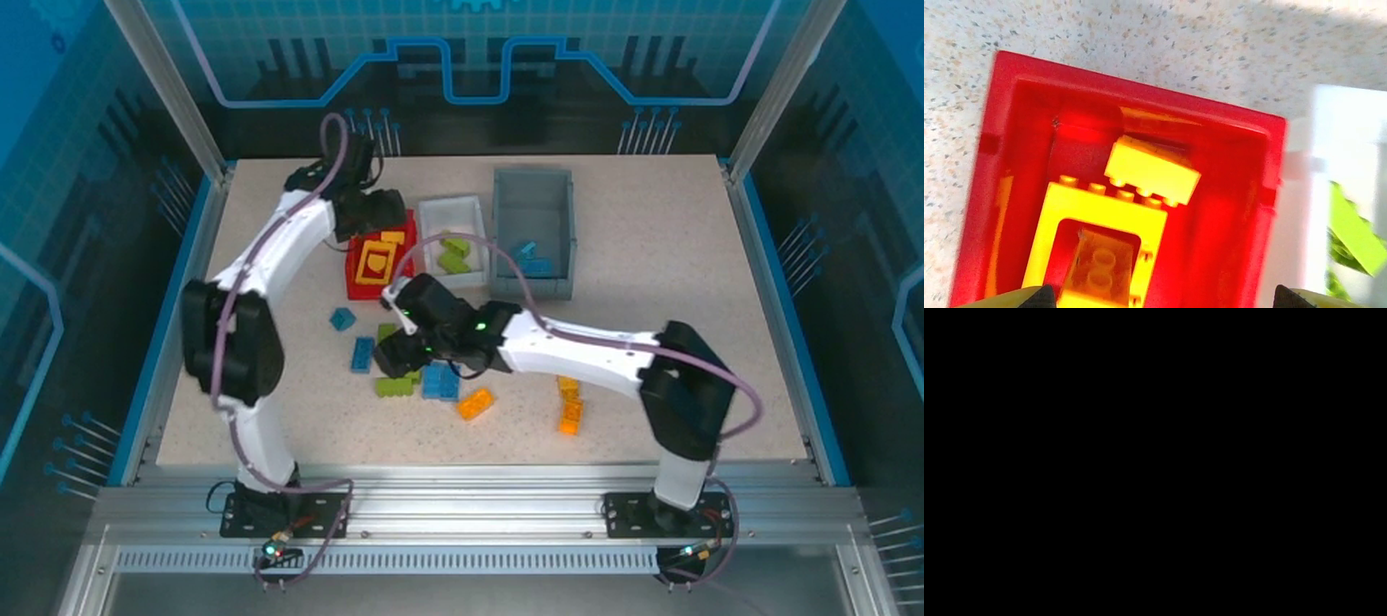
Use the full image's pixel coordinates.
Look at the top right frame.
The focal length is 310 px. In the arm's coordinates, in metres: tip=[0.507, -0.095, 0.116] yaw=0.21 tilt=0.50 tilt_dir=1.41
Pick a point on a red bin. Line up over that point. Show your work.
Red bin: at (1145, 94)
Spot straight below the gripper: (1139, 253)
Offset right in the picture ≈ -0.003 m
Offset up in the picture ≈ 0.072 m
Picture right, in the arm's axes = (cos(yaw), sin(yaw)) = (cos(0.21), sin(0.21)) = (0.978, 0.208)
Picture up, in the arm's axes = (-sin(yaw), cos(yaw)) = (-0.208, 0.978)
Move = offset right · picture right + offset up · picture up = -0.003 · (0.978, 0.208) + 0.072 · (-0.208, 0.978) = (-0.018, 0.070) m
New position = tip + move = (0.507, -0.095) + (-0.018, 0.070) = (0.489, -0.025) m
Length of the move = √((-0.018)² + 0.070²) = 0.072 m
Already lined up (within 0.02 m)? 0.072 ≥ 0.02, so no
